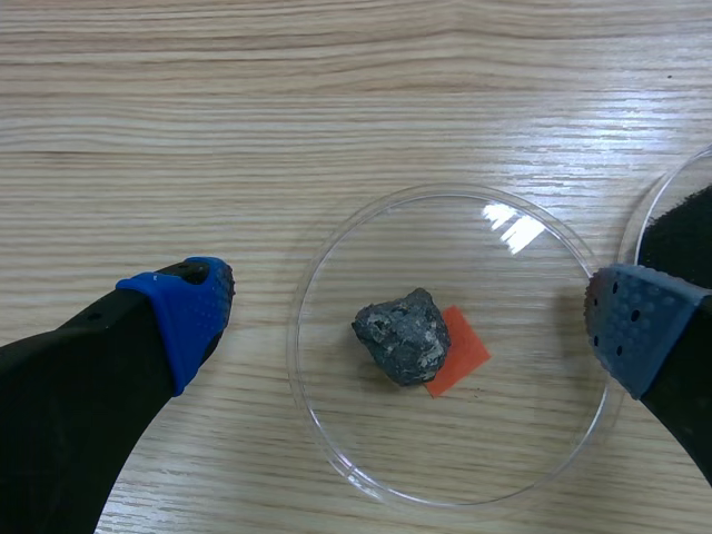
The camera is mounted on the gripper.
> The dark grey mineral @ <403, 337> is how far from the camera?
4.5in.
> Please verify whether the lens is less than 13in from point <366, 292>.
Yes.
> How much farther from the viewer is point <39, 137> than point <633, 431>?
1.3in.
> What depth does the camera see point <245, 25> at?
5.9in.
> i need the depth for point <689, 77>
5.1in.
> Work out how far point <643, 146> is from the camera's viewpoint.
5.1in.
